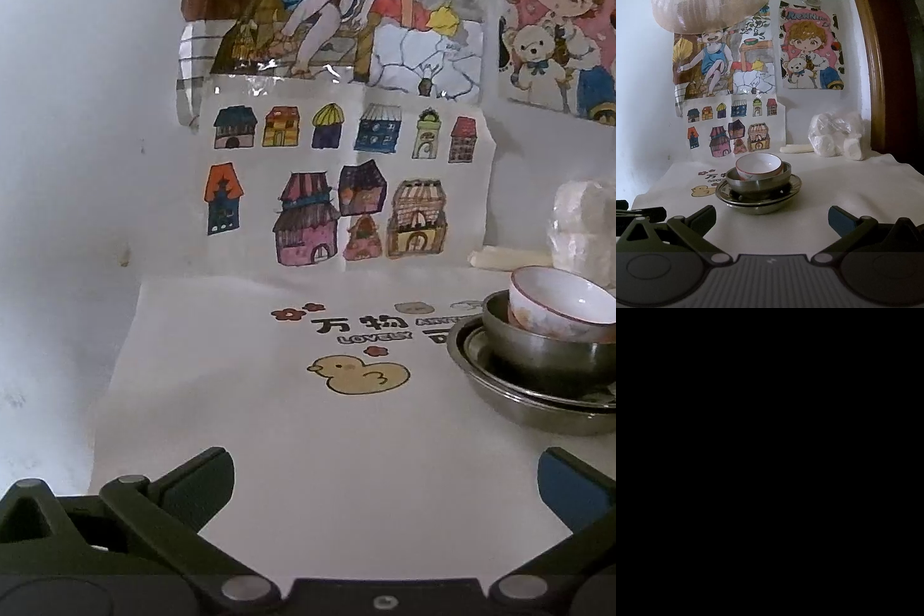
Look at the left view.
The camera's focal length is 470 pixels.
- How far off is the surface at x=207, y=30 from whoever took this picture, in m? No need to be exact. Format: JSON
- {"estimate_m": 0.45}
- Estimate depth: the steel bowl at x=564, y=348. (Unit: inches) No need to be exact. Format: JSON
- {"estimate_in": 10}
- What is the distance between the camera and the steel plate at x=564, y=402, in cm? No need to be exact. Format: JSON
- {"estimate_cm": 23}
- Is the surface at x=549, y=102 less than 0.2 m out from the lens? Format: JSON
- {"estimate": false}
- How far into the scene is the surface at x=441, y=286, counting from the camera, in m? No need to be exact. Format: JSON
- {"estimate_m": 0.53}
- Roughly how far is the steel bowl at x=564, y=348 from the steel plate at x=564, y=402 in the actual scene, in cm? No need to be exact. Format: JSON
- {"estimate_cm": 4}
